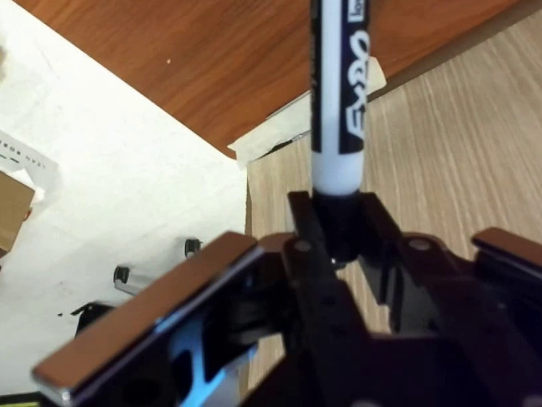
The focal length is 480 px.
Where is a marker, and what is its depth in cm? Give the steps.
Location: (340, 64)
Endpoints: (311, 97), (366, 97)
Size in pixels = 366 − 311 = 55 px
Real size ≈ 1.7 cm
Depth = focal length × real size ÷ size in pixels = 480 × 1.7 ÷ 55 = 14.8 cm
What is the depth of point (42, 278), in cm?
190.7
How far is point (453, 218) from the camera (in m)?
0.236
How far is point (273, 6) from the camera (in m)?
0.261
